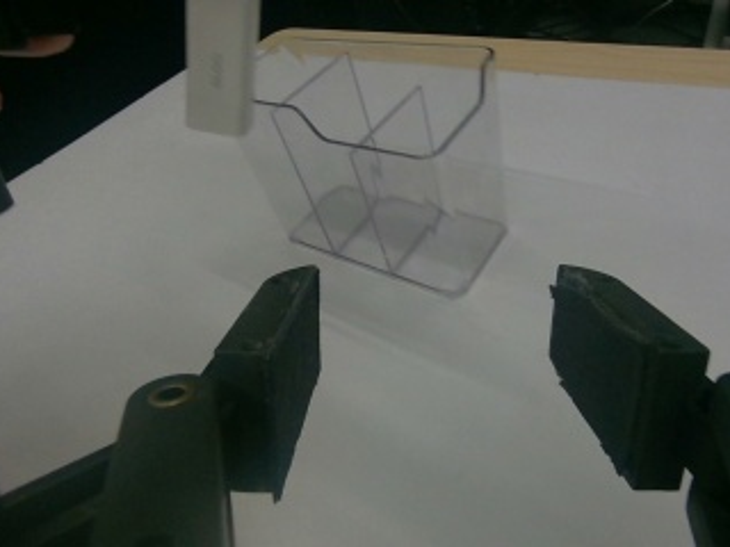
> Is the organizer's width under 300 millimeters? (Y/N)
Y
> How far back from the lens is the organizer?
Approximately 233 millimeters
